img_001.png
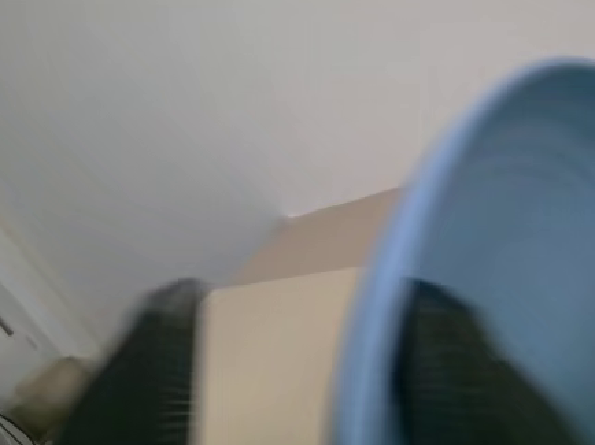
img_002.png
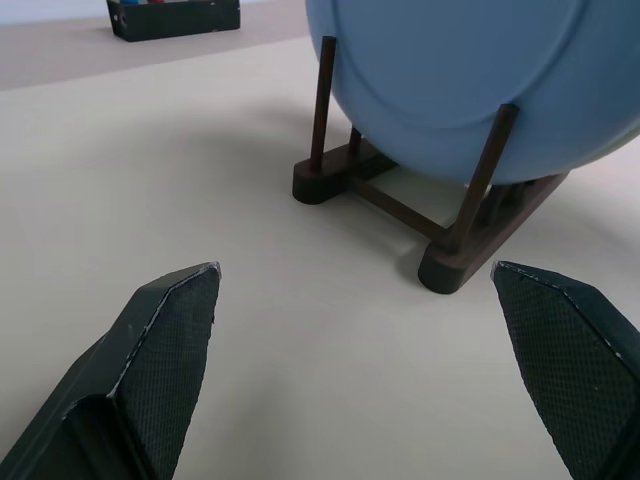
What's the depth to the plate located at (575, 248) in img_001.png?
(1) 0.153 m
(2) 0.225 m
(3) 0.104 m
1
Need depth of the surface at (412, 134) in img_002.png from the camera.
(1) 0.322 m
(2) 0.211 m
2
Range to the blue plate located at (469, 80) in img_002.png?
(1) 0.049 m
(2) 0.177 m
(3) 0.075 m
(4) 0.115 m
2
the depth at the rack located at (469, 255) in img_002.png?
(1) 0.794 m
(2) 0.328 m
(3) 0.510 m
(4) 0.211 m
4
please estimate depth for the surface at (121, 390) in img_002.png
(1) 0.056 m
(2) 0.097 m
1
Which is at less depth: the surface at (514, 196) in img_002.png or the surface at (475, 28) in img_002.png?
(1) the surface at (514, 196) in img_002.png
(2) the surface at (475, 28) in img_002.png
2
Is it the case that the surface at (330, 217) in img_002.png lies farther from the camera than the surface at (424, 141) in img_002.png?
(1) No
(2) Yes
2
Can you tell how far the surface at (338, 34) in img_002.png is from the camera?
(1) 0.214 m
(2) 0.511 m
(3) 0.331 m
1
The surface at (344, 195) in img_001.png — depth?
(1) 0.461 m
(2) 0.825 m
2
